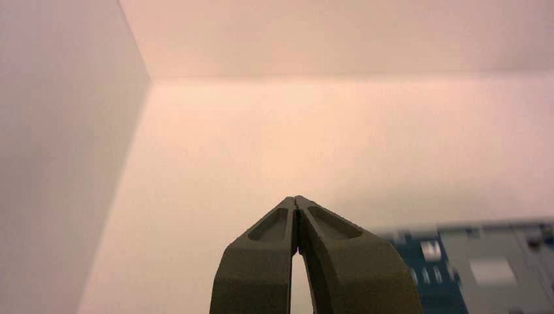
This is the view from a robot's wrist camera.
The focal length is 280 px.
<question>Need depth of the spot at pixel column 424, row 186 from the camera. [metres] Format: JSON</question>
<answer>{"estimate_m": 0.484}</answer>
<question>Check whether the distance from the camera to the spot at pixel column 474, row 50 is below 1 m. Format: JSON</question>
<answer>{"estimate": true}</answer>
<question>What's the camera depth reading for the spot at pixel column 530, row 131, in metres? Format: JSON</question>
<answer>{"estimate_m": 0.546}</answer>
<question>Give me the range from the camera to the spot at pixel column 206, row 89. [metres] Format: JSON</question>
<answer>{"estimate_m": 0.598}</answer>
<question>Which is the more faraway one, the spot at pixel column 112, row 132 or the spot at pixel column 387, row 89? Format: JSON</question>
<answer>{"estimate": "spot at pixel column 387, row 89"}</answer>
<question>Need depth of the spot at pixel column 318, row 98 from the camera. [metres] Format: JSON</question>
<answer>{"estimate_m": 0.587}</answer>
